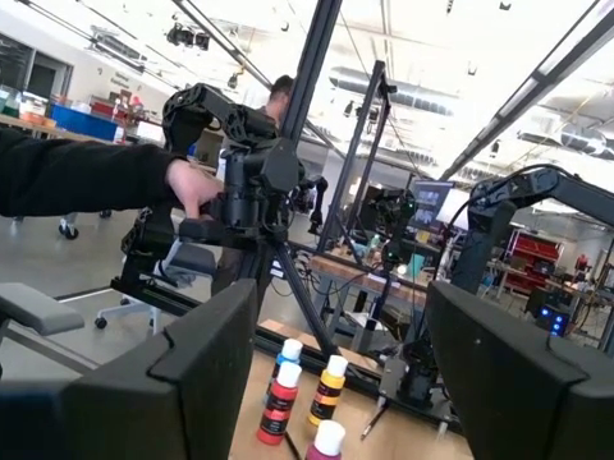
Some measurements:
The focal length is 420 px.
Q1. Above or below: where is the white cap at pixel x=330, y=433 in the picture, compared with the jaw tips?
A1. below

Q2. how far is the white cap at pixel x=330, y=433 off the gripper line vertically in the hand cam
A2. down: 27.5 cm

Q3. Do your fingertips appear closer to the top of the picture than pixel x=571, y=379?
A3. yes

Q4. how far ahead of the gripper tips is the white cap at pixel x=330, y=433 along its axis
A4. 21.2 cm

